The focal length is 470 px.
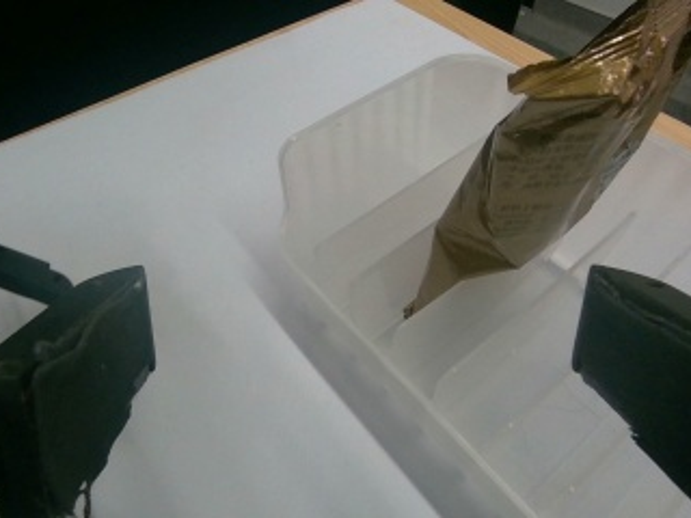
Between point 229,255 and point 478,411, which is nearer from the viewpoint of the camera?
point 478,411

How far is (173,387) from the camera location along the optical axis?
0.790 feet

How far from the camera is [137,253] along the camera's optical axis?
11.51 inches

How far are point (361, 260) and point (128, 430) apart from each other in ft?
0.471

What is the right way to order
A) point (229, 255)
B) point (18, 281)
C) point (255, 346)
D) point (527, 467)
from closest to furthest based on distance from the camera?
point (18, 281) → point (527, 467) → point (255, 346) → point (229, 255)

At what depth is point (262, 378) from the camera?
0.795 ft

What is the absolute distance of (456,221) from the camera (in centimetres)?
17.4

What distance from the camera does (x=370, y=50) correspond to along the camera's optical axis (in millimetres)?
425

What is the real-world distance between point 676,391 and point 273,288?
0.223 m

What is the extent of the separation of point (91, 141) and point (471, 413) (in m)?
0.335

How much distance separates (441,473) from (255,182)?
21.7cm

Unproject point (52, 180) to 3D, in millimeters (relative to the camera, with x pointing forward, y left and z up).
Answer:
(333, 215, 58)

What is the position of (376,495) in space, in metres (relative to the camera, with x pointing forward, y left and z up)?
(0.210, -0.014, -0.106)

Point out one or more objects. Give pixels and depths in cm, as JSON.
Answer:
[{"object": "pouch", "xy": [558, 162], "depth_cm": 12.4}]

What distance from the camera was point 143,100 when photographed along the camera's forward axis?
387 millimetres

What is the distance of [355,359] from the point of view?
9.76 inches

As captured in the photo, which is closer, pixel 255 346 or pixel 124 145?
pixel 255 346

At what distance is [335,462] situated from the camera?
21.8cm
